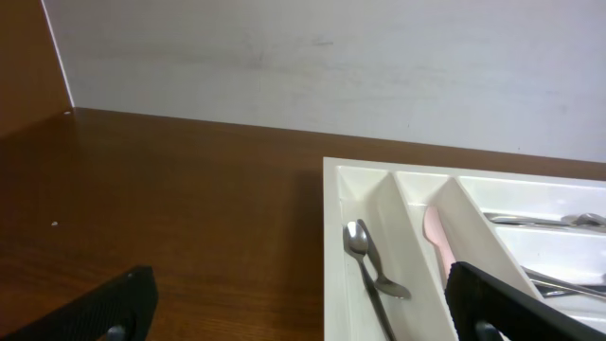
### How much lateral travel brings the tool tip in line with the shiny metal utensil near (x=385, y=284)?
Right 8.0 cm

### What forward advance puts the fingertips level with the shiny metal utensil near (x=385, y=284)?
15.0 cm

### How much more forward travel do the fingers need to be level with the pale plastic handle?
24.4 cm

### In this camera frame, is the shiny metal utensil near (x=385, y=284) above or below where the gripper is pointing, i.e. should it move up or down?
Down

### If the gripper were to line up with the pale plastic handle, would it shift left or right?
Right

